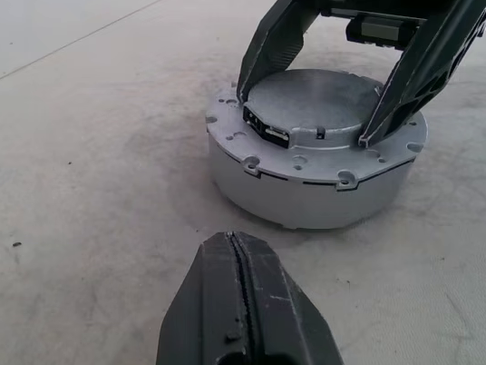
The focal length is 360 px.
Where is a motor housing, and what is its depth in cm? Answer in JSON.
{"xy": [311, 180], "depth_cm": 12.3}
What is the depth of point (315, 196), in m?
0.128
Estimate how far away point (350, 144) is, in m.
0.136
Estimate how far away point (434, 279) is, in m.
0.123
